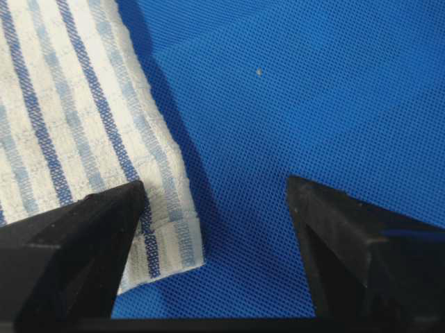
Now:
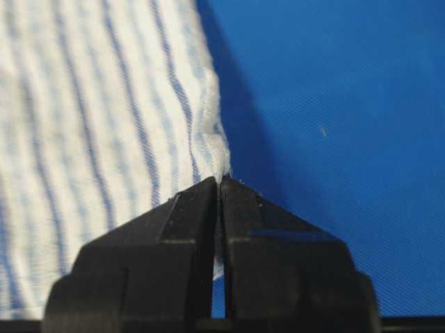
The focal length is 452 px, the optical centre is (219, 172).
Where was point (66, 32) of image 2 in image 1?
out of view
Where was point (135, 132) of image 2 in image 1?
[17, 97]
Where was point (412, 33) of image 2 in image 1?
out of view
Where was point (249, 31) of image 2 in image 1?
out of view
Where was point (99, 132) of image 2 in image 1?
out of view
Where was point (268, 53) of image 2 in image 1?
out of view
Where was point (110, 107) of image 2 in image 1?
out of view
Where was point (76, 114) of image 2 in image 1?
out of view
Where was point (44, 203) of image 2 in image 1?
out of view
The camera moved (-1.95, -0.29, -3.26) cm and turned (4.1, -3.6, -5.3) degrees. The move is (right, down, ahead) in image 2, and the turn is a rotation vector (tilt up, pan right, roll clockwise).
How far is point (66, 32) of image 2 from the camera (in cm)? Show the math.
Same point in image 1: out of view, so can't triangulate
Depth ≈ 19.5 cm
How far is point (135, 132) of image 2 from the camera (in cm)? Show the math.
Same point in image 1: (17, 97)
Lens distortion: small
With the camera's turn undone = (17, 97) rotated by (-4.1, 3.6, 5.3) degrees = (58, 115)
Shift in x = 58 - 135 = -77 px
Pixels from centre = 58 - 219 = -161 px
Depth = (focal length * move right - pixels from centre * move ahead) / shift = (452 * (-1.95) - (-161) * (-3.26)) / (-77) = (-881.4 - 524.86) / (-77) = -1406.26 / (-77) = 18.3 cm
